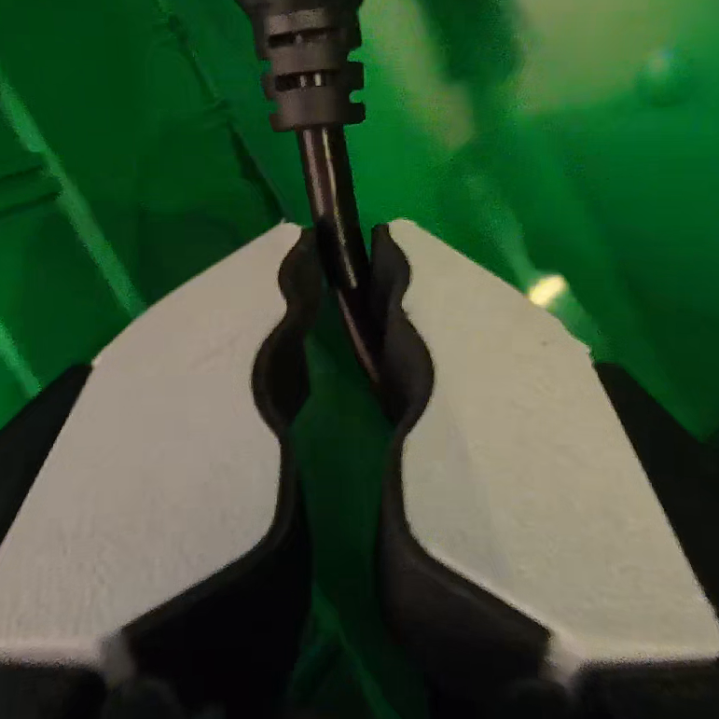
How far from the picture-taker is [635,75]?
0.423ft

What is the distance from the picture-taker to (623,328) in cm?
15.3

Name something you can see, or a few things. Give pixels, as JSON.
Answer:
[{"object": "black cord", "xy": [337, 175]}]

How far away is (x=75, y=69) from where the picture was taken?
6.14 inches

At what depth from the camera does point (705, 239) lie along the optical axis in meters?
0.14

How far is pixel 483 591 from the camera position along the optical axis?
2.72 inches

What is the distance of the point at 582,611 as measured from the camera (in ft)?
0.22
